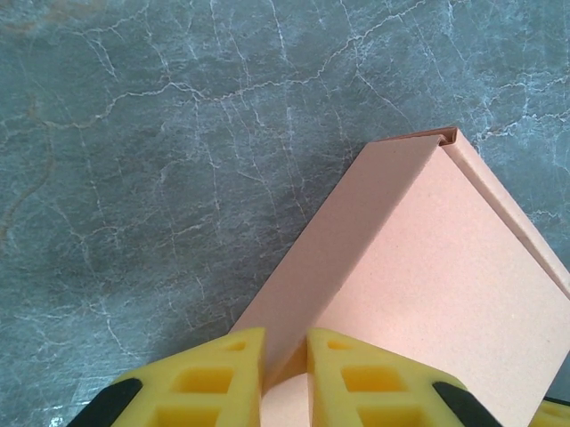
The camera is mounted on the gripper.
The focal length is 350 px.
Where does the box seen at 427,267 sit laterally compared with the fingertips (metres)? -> It comes to 0.042 metres right.
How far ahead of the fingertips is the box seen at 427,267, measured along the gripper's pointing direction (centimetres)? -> Still 1.8 centimetres.
